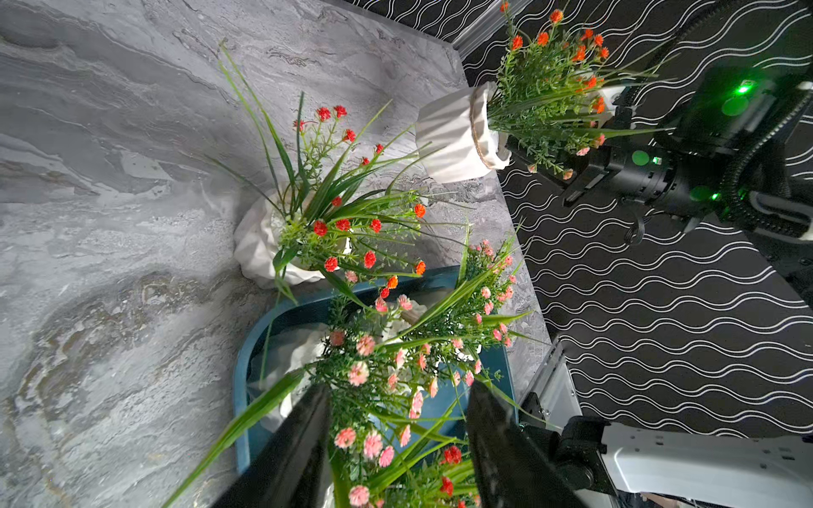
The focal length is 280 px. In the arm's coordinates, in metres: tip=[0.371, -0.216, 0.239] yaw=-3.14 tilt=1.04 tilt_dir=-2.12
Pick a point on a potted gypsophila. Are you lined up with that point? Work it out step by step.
Potted gypsophila: at (543, 104)
Where the gripper would land if lowered vertically: (282, 381)
Gap right in the image ≈ 0.173 m
Gap up in the image ≈ 0.226 m
Image right, in the arm's axes = (cos(yaw), sin(yaw)) = (cos(-3.14), sin(-3.14)) = (-1.000, -0.002)
Image up, in the arm's axes = (-sin(yaw), cos(yaw)) = (0.002, -1.000)
Move = gap right · image right + gap up · image up = 0.173 · (-1.000, -0.002) + 0.226 · (0.002, -1.000) = (-0.173, -0.226) m
New position = tip + move = (0.371, -0.216) + (-0.173, -0.226) = (0.198, -0.442) m
Distance to move = √((-0.173)² + (-0.226)²) = 0.285 m
Lined up (within 0.02 m)? 0.285 ≥ 0.02, so no
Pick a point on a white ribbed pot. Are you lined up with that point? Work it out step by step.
White ribbed pot: at (467, 150)
Where the gripper would land if lowered vertically: (282, 381)
Gap right in the image ≈ 0.155 m
Gap up in the image ≈ 0.210 m
Image right, in the arm's axes = (cos(yaw), sin(yaw)) = (cos(-3.14), sin(-3.14)) = (-1.000, -0.002)
Image up, in the arm's axes = (-sin(yaw), cos(yaw)) = (0.002, -1.000)
Move = gap right · image right + gap up · image up = 0.155 · (-1.000, -0.002) + 0.210 · (0.002, -1.000) = (-0.155, -0.210) m
New position = tip + move = (0.371, -0.216) + (-0.155, -0.210) = (0.216, -0.426) m
Distance to move = √((-0.155)² + (-0.210)²) = 0.261 m
Lined up (within 0.02 m)? 0.261 ≥ 0.02, so no
